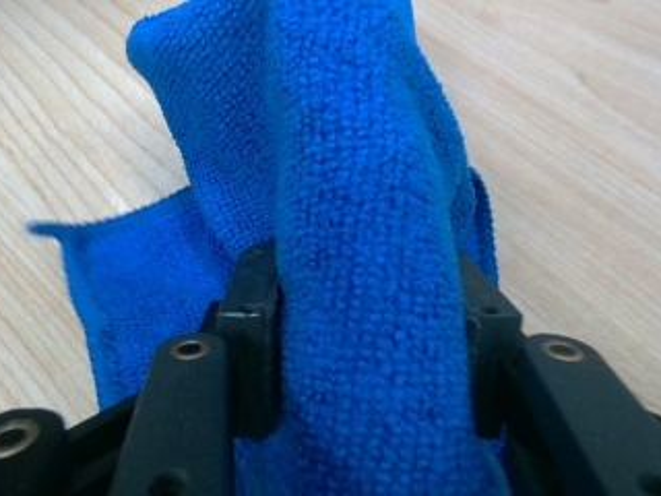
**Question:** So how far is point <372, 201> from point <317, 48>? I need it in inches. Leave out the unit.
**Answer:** 1

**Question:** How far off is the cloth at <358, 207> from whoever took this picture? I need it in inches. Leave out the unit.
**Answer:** 3

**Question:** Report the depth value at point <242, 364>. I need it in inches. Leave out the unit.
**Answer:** 3

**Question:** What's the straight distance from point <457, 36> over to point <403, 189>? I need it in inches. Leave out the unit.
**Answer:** 6

